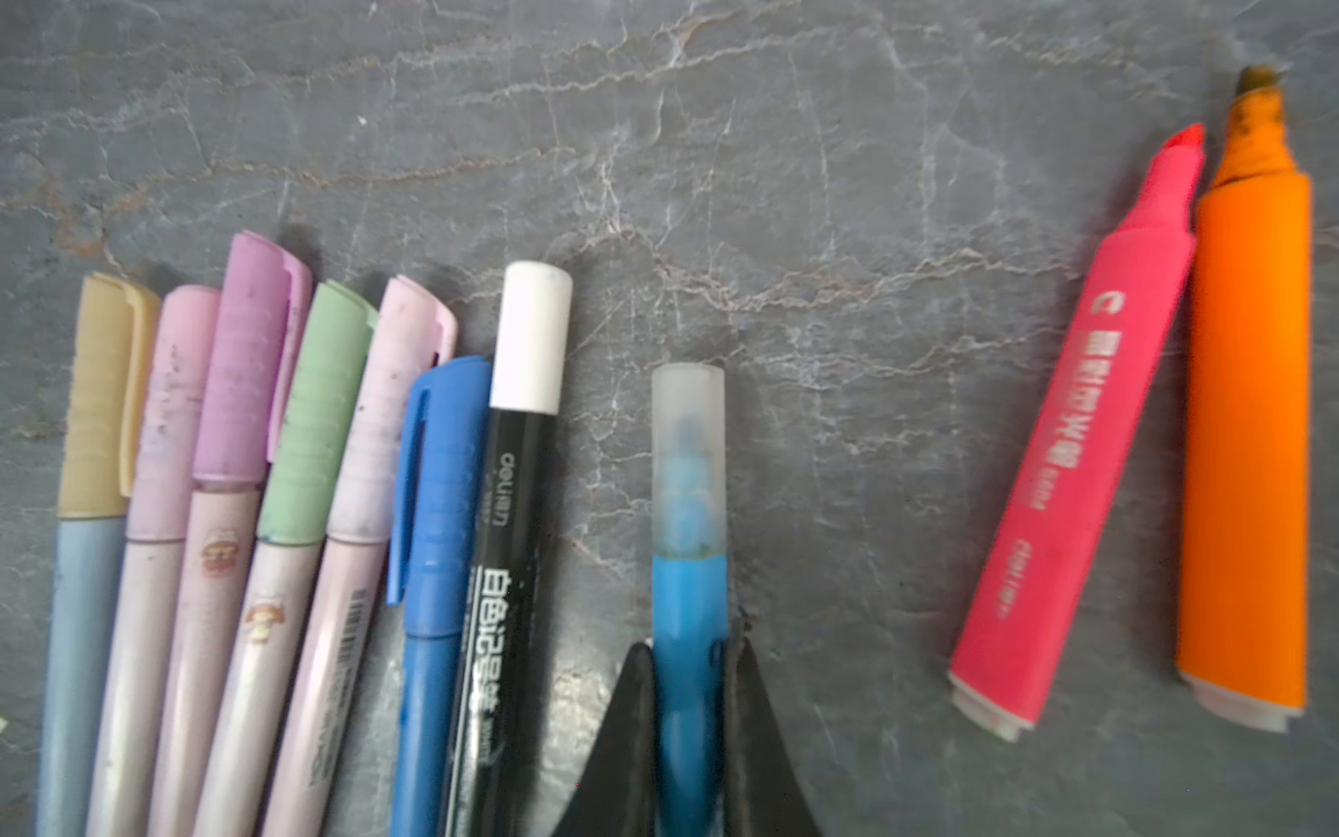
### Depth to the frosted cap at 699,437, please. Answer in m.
Approx. 0.092 m.

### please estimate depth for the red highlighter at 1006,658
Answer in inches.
Approx. 3.5 in.

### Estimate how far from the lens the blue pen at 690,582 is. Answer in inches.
Approx. 3.4 in.

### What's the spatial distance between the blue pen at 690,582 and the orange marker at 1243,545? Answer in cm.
Approx. 10.1 cm.

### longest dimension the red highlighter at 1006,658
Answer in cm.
Approx. 12.1 cm.

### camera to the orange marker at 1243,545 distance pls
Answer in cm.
Approx. 8.6 cm.

